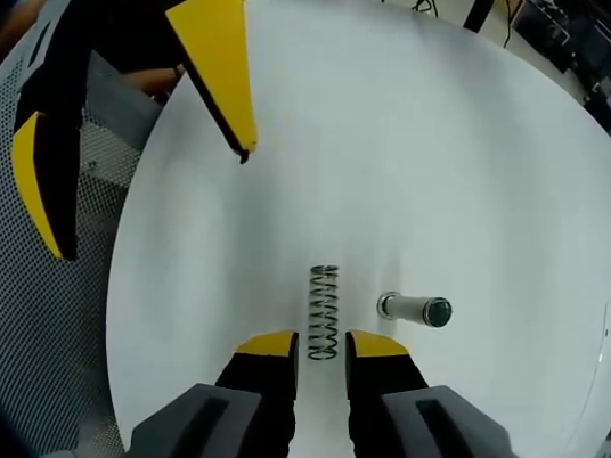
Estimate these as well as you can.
The estimated depth of pixel (473, 83) from the camera is 183 millimetres.
In this photo, of pixel (293, 47) and pixel (490, 252), the one closer to the camera is pixel (490, 252).
The segment joining pixel (487, 325) and pixel (490, 252) has a length of 51 millimetres.
The z-distance from the camera to pixel (114, 214) is 164 millimetres.
A string stretched from pixel (351, 315) to pixel (300, 136) would measure 118 millimetres.
The distance between the camera and pixel (300, 136) comes out to 157 millimetres.
The direct distance between pixel (114, 214) and pixel (473, 83) works out to 383 millimetres.
Looking through the camera, pixel (487, 325) is about 120 millimetres away.
